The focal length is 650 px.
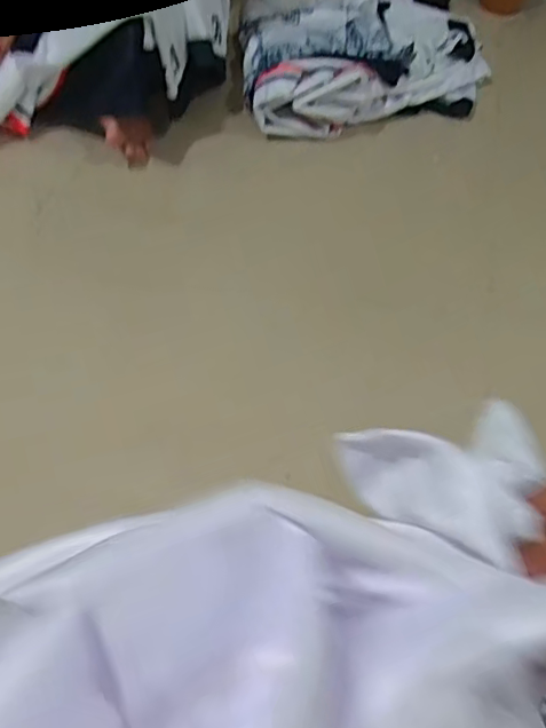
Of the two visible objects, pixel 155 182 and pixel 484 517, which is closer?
pixel 484 517

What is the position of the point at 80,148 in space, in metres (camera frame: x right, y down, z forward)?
(-0.277, -0.311, 0.934)

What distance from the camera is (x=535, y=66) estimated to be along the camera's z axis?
118.0 cm

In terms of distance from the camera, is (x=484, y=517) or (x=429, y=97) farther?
(x=429, y=97)

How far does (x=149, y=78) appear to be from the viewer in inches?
33.11

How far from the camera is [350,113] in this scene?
95.6cm

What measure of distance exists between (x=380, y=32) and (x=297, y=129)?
9.10 inches

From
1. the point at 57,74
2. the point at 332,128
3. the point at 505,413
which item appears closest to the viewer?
the point at 505,413

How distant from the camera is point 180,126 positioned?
0.951 meters

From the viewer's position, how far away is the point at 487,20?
3.780ft

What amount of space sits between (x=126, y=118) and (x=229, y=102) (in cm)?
20.8

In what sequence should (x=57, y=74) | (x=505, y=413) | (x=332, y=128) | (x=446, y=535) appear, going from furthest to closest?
(x=332, y=128) → (x=57, y=74) → (x=505, y=413) → (x=446, y=535)

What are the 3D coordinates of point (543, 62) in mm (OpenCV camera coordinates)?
(498, -555, 1175)

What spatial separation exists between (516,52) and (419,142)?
0.333 metres

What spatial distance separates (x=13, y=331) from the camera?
897 mm

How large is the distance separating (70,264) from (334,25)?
1.946ft

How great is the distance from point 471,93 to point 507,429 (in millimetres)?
774

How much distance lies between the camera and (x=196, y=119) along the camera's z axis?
967mm

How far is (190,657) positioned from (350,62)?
871 mm

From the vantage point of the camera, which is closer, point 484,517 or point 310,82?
point 484,517

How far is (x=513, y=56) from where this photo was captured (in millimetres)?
1164

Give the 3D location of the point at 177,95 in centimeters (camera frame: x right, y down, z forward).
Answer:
(-13.3, -37.5, 90.3)

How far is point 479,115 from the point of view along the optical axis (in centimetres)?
102.3
